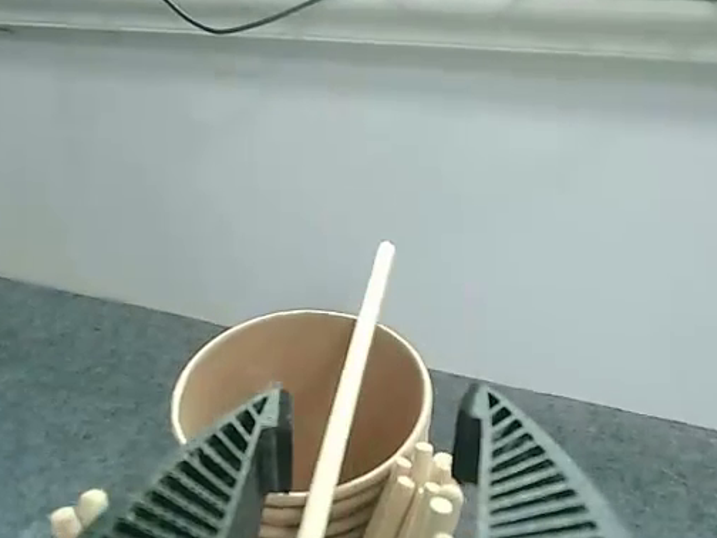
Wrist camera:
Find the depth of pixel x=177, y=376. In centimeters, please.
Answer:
About 48.3 cm.
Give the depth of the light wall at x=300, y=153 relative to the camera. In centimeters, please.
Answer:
45.2 cm from the camera.
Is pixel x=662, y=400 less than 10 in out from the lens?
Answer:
no
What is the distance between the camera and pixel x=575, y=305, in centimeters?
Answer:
Maybe 42.4 cm.
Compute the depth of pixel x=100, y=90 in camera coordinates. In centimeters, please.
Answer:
Close to 49.7 cm.
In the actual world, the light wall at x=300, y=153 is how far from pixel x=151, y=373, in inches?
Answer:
Roughly 8.0 in.
